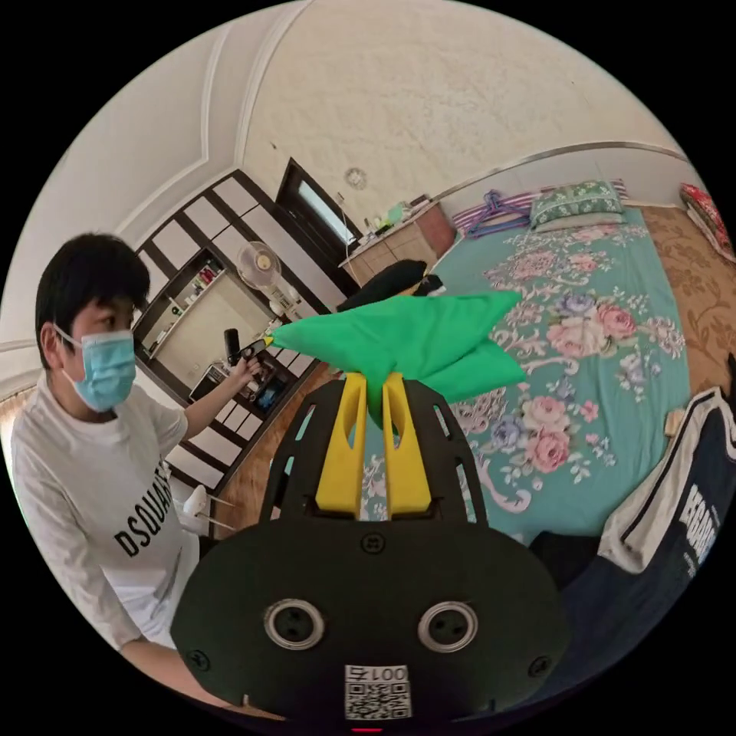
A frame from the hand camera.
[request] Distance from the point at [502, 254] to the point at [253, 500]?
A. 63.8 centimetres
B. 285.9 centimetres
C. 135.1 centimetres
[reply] B
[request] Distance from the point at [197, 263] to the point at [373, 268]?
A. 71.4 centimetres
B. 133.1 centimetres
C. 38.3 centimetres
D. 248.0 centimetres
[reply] D
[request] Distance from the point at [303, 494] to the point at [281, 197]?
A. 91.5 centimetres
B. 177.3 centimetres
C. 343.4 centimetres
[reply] C
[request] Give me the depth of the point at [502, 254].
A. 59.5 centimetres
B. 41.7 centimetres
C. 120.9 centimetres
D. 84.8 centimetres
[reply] D
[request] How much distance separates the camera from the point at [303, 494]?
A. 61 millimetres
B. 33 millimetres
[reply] A
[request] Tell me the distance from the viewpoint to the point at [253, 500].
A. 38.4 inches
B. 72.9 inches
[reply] B
